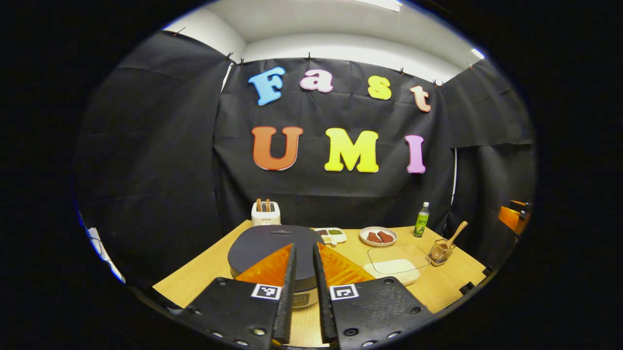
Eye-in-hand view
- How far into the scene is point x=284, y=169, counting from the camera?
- It's roughly 929 millimeters from the lens.
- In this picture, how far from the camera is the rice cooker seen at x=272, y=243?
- Somewhere near 303 millimeters.
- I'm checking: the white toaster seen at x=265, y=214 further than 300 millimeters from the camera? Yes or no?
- Yes.
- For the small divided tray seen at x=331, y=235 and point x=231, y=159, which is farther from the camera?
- point x=231, y=159
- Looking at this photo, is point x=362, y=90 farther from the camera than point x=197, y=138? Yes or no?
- Yes.
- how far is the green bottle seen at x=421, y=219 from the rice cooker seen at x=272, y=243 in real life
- My estimate is 731 millimeters.
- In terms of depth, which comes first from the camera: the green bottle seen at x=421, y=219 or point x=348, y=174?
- That's the green bottle seen at x=421, y=219.
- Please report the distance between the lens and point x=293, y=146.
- Roughly 931 millimeters.
